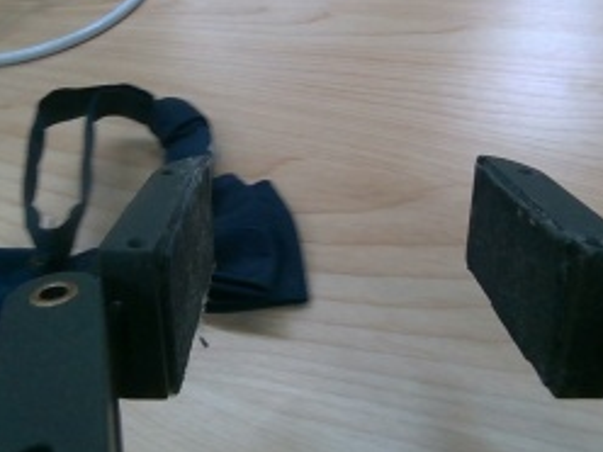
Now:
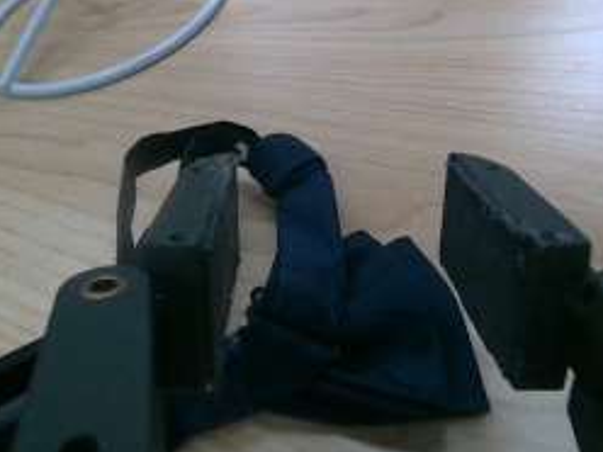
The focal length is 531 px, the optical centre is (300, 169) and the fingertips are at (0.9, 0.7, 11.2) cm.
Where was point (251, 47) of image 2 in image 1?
[167, 34]
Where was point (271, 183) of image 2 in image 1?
[163, 135]
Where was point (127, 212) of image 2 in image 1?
[34, 158]
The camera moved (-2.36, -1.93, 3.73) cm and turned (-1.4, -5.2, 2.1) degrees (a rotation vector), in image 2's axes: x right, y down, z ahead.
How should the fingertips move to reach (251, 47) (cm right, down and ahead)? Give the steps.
Same point in image 1: (167, 34)
Lens distortion: small
Corrected for the turn = (167, 34) rotated by (1.4, 5.2, -2.1) degrees = (212, 27)
Parallax in x = 212 − 251 = -39 px
Pixels from centre = 212 − 300 = -88 px
Depth = (focal length × move right − pixels from centre × move ahead) / parallax = (531 × (-2.36) − (-88) × 3.73) / (-39) = (-1253.16 − (-328.24)) / (-39) = -924.92 / (-39) = 23.7 cm
Right of the camera = (x − centre x) × depth / focal length = (251 − 300) × 23.7 / 531 = -2.2 cm
Down from the camera = (y − centre y) × depth / focal length = (47 − 169) × 23.7 / 531 = -5.4 cm
Offset = (right, down, depth) − fingertips = (-2.2, -5.4, 23.7) − (0.9, 0.7, 11.2) = (-3.1, -6.1, 12.5) cm
Would the fingertips close on that exact spot? no
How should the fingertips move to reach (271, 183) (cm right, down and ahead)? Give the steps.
Same point in image 1: (163, 135)
Lens distortion: small
Corrected for the turn = (163, 135) rotated by (1.4, 5.2, -2.1) degrees = (212, 127)
Parallax in x = 212 − 271 = -59 px
Pixels from centre = 212 − 300 = -88 px
Depth = (focal length × move right − pixels from centre × move ahead) / parallax = (531 × (-2.36) − (-88) × 3.73) / (-59) = (-1253.16 − (-328.24)) / (-59) = -924.92 / (-59) = 15.7 cm
Right of the camera = (x − centre x) × depth / focal length = (271 − 300) × 15.7 / 531 = -0.9 cm
Down from the camera = (y − centre y) × depth / focal length = (183 − 169) × 15.7 / 531 = 0.4 cm
Offset = (right, down, depth) − fingertips = (-0.9, 0.4, 15.7) − (0.9, 0.7, 11.2) = (-1.8, -0.3, 4.5) cm
Would the fingertips close on that exact spot? no
